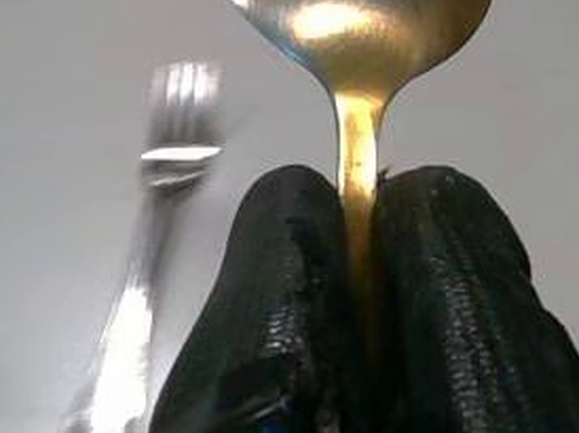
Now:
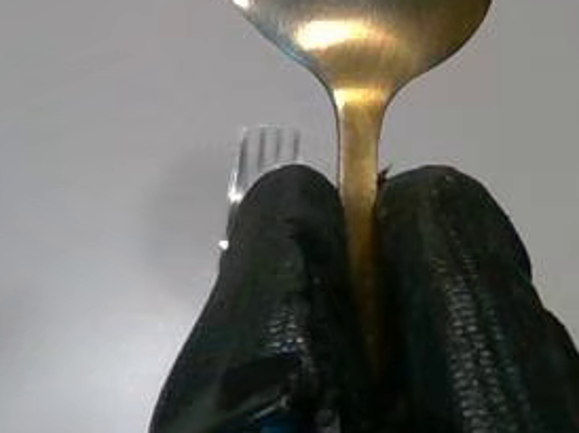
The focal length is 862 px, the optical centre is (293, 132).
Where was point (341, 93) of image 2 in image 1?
moved
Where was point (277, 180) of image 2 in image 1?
on the gripper
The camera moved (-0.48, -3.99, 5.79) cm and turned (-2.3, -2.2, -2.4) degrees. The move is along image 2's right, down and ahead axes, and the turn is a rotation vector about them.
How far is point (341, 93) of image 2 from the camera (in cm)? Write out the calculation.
Match in image 1: it moved, so can't triangulate
Depth by eye ≈ 12.0 cm
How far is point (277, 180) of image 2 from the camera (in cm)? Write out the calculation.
Match in image 1: it moves with the camera, so can't triangulate
Depth by eye ≈ 10.1 cm
